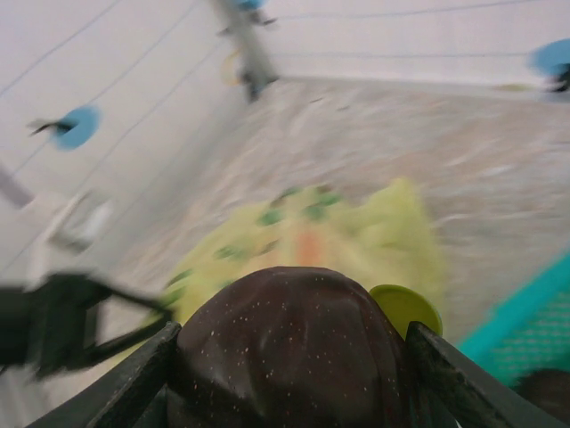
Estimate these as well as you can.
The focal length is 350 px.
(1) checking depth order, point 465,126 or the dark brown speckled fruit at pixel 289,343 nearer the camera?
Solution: The dark brown speckled fruit at pixel 289,343
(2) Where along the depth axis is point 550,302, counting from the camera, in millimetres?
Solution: 241 millimetres
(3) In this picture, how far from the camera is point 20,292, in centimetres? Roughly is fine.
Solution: 23 centimetres
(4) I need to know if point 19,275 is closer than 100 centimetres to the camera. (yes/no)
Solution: Yes
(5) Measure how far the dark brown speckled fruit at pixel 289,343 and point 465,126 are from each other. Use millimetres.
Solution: 496 millimetres
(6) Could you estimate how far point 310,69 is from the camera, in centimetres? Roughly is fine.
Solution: 73 centimetres
